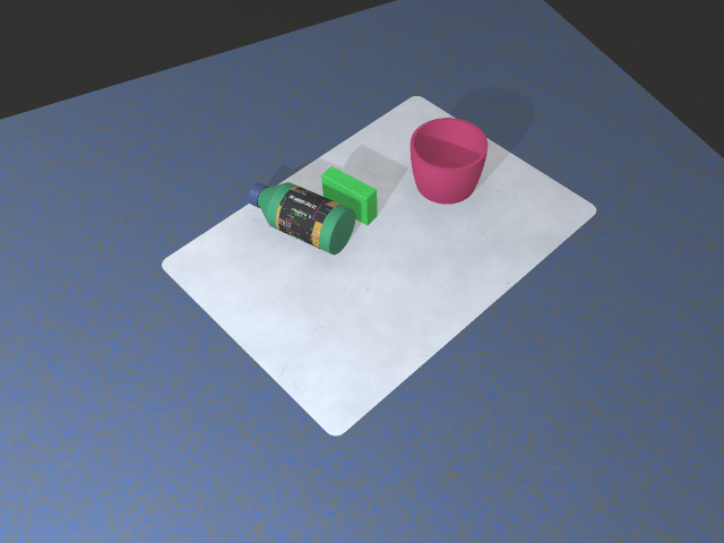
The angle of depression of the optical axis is 52 deg.
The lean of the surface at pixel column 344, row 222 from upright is 1 deg.
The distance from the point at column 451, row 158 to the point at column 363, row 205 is 6 in.
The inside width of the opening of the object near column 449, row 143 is 4 in.
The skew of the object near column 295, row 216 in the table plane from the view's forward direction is 57 deg.
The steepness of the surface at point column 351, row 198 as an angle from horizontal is 89 deg.
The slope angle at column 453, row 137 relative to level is 84 deg.
